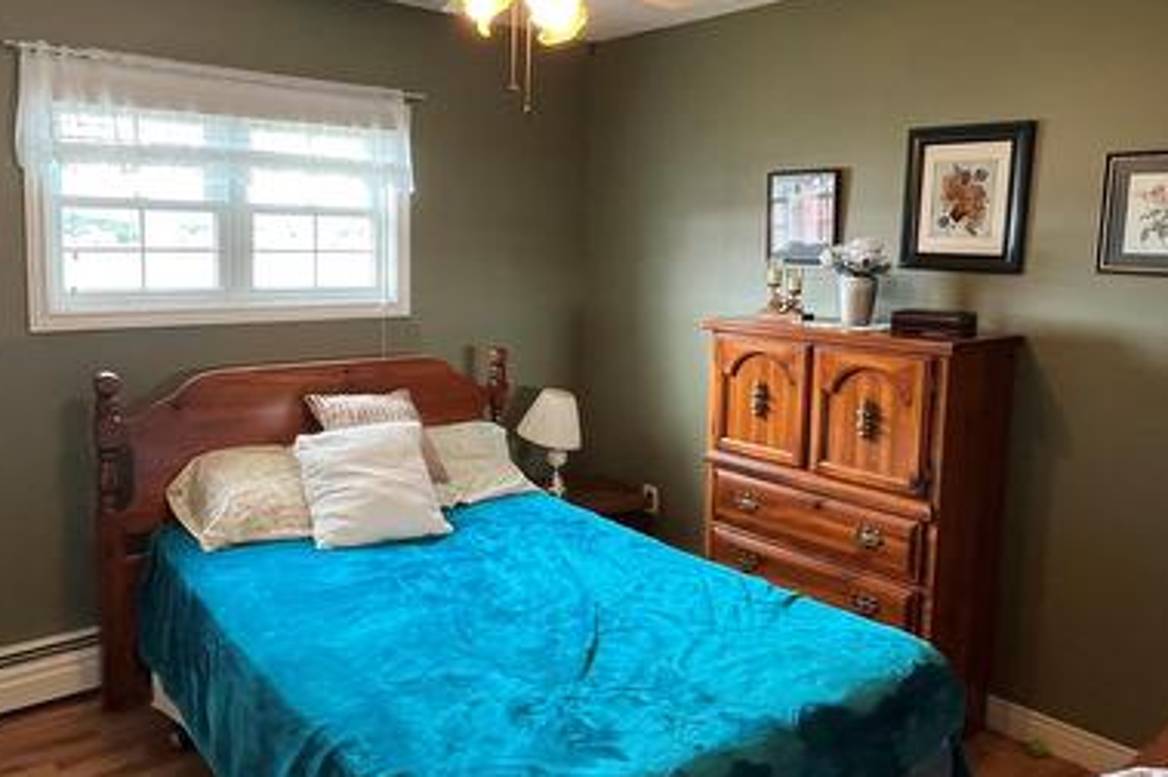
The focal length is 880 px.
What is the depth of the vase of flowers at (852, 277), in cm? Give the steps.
Edges: (856, 238), (856, 327)
True size ≈ 31.1 cm
Apparent size = 327 - 238 = 89 px
Distance from the camera = focal length · true size / apparent size = 880 · 31.1 / 89 = 307.5 cm
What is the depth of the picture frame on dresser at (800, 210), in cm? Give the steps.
Edges: (804, 168), (804, 265)
True size ≈ 38.0 cm
Apparent size = 265 - 168 = 97 px
Distance from the camera = focal length · true size / apparent size = 880 · 38.0 / 97 = 344.7 cm
